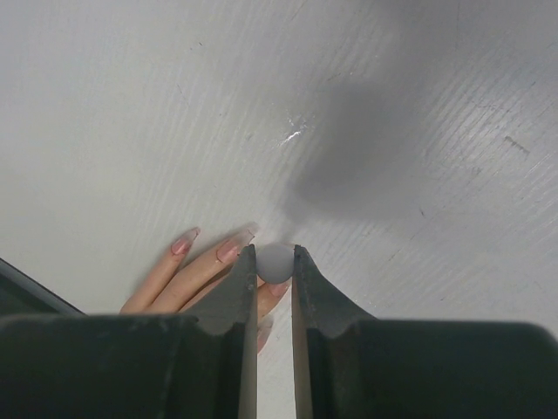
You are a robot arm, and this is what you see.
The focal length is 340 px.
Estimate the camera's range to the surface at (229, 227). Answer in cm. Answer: 18.5 cm
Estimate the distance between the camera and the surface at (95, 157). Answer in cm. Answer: 19.2 cm
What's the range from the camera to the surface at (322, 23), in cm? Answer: 12.7 cm
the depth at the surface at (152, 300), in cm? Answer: 20.8 cm
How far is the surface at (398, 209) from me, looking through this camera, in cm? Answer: 15.2 cm
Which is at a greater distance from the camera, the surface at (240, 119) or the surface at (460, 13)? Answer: the surface at (240, 119)
